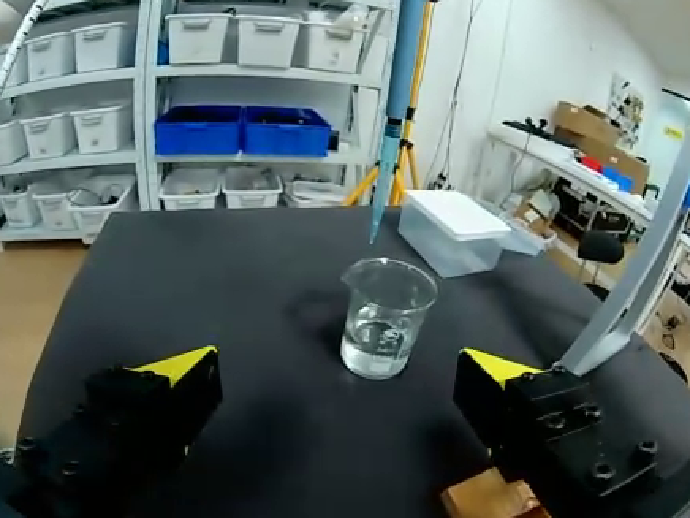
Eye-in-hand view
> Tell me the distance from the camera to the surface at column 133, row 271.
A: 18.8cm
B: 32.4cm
B
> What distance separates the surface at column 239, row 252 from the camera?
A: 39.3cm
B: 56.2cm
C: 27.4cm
A
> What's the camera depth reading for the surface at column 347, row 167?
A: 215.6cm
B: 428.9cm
A
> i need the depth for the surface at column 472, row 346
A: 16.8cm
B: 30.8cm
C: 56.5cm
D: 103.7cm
B
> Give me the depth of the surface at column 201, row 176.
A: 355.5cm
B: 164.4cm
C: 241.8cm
B
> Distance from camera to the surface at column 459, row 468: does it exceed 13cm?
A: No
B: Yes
B
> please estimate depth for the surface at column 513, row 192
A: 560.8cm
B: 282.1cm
B
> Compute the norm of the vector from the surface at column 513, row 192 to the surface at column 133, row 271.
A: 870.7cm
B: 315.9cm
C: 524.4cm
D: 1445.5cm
B
